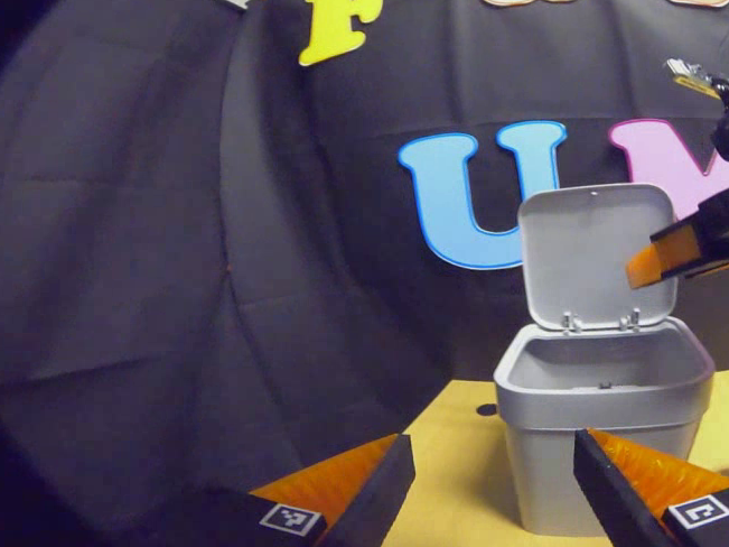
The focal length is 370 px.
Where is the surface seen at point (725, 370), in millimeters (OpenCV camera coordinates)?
(766, 271, 460)

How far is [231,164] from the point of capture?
31.52 inches

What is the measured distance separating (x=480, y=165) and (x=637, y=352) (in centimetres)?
48.2

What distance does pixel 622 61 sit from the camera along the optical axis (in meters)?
0.423

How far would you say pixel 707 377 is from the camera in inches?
7.12

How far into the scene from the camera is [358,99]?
0.727 m

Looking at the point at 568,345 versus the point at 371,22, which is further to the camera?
the point at 371,22

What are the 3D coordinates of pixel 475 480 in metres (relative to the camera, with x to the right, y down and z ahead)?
(0.154, 0.405, 0.498)

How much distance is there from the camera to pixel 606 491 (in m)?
0.078

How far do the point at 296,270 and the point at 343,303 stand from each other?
15.4cm

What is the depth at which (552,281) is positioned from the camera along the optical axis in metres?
0.406

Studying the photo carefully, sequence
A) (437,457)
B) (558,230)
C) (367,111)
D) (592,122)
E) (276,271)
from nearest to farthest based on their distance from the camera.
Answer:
(558,230) < (592,122) < (437,457) < (367,111) < (276,271)

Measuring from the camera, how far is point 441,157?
26.32 inches

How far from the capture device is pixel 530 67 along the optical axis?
531mm

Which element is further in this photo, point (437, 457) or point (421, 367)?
point (421, 367)

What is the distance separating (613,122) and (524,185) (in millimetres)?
225

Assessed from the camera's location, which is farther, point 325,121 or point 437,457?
point 325,121

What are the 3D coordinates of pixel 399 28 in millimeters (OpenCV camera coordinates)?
(19, -617, 633)

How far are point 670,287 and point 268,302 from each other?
82.9cm

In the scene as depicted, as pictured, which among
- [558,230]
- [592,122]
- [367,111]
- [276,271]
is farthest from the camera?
[276,271]

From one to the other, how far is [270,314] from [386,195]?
1.420 ft

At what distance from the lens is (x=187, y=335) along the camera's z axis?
0.739m

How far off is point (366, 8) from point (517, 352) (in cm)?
90.1
